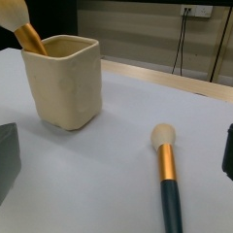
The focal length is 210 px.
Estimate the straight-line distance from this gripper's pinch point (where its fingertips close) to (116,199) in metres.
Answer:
0.124

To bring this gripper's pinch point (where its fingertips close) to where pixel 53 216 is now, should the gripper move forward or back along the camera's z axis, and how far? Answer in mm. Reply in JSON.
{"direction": "forward", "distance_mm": 82}

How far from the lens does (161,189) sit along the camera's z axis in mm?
210

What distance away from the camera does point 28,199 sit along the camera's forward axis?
0.684ft

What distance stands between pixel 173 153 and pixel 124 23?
4.622ft

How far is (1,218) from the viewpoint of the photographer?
0.630 ft

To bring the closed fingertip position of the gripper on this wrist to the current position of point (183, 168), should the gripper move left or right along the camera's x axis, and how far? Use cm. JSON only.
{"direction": "right", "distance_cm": 7.5}

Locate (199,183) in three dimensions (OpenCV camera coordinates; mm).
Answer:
(86, 71, 226)

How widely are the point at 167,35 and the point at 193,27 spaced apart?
16.2 cm

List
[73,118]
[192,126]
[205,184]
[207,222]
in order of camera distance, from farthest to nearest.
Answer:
[192,126], [73,118], [205,184], [207,222]

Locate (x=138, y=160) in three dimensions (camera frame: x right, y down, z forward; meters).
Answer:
(0.025, 0.052, 0.252)

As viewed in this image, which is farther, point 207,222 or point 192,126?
point 192,126

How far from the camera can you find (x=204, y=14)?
1241 mm

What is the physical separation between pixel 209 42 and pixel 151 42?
0.357m

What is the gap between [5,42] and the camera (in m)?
0.964

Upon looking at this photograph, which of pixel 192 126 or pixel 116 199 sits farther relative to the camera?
pixel 192 126

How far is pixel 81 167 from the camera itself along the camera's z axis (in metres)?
0.243

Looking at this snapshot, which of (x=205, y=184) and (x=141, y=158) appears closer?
(x=205, y=184)

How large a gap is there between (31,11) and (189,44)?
957 mm

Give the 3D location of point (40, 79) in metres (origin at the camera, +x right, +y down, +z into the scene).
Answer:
(-0.095, -0.046, 0.255)

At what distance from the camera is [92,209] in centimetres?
20.2

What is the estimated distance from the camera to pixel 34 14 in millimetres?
1051

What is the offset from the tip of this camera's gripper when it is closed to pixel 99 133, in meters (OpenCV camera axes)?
(-0.025, 0.017, 0.179)

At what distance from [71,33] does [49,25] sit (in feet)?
0.634

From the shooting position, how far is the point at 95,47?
26.5cm

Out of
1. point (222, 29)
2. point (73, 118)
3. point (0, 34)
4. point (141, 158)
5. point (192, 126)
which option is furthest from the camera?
point (222, 29)

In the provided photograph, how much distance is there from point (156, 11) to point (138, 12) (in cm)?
12.6
